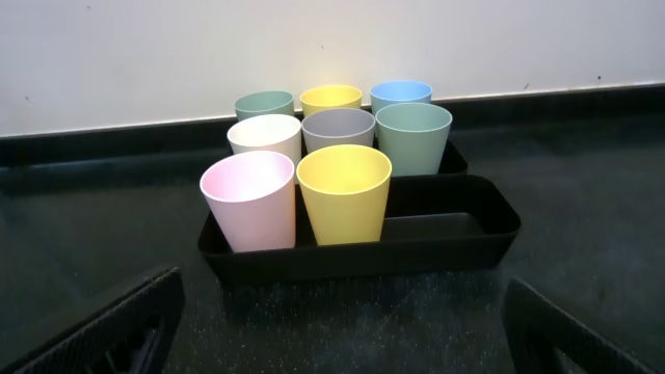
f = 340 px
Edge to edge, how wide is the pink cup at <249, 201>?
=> It measures about 2.6 inches.
